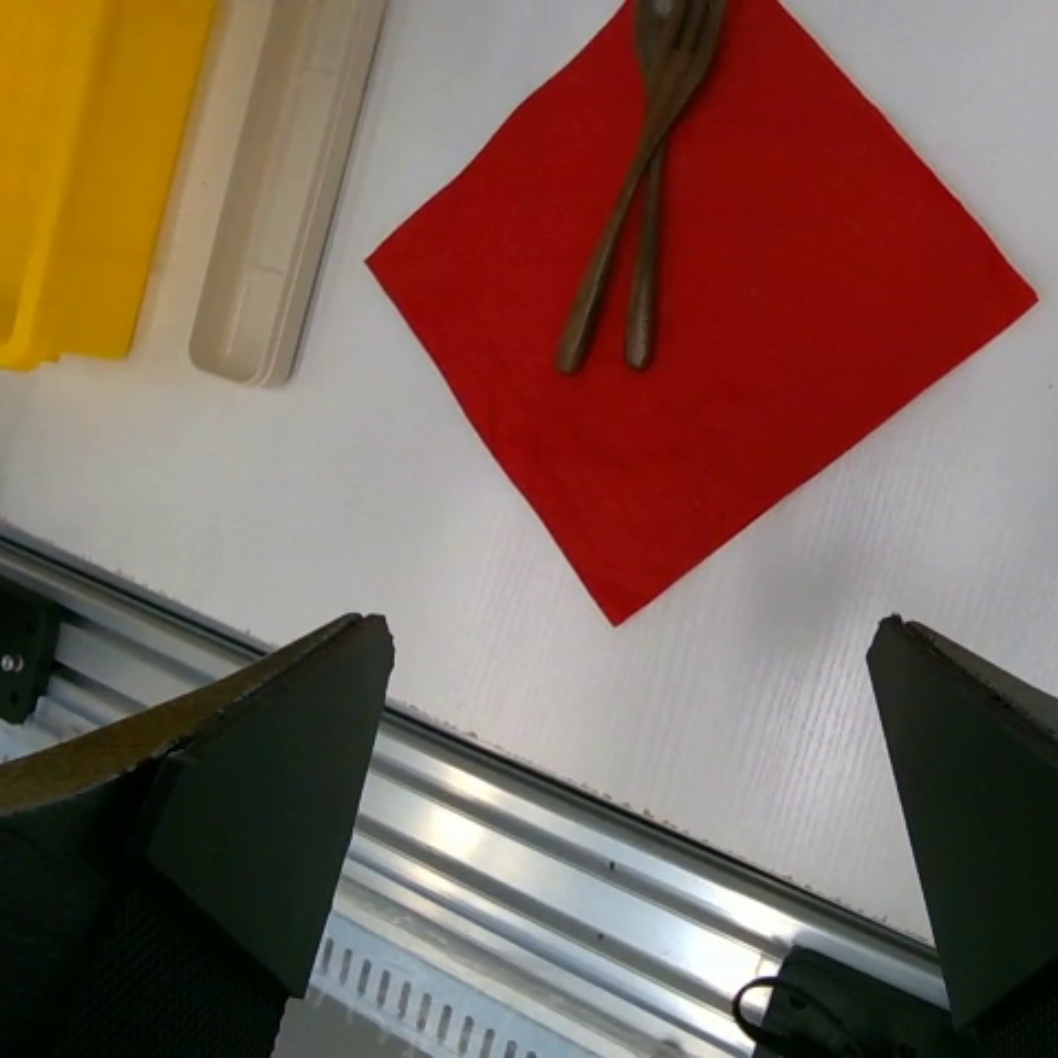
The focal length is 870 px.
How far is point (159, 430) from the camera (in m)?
0.438
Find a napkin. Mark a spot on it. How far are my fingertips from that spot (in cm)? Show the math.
Where the fingertips would meet: at (628, 632), depth ≈ 14.9 cm
Napkin: at (754, 353), depth ≈ 32.6 cm
Forward = object depth - fingertip depth = 32.6 - 14.9 = 17.7 cm
Right of the fingertips ≈ 4.4 cm
Down from the fingertips ≈ -8.4 cm
Distance = √(forward² + right² + down²) = √(17.7² + 4.4² + (-8.4)²) = 20.1 cm
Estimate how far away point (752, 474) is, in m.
0.327
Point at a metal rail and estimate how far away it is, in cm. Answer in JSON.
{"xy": [598, 860], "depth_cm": 35.2}
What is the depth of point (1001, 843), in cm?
9.8
